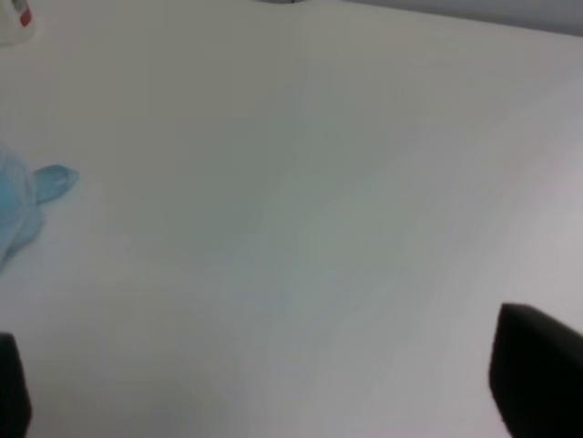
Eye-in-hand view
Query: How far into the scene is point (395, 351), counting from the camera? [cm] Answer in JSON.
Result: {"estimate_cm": 37.8}
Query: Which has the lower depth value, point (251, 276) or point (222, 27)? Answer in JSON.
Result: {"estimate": "point (251, 276)"}
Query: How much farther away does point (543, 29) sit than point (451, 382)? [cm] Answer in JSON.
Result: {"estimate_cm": 24.1}
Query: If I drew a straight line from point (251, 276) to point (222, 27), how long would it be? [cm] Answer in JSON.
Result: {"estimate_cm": 29.3}
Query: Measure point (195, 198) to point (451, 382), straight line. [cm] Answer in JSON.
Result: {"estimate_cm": 23.6}
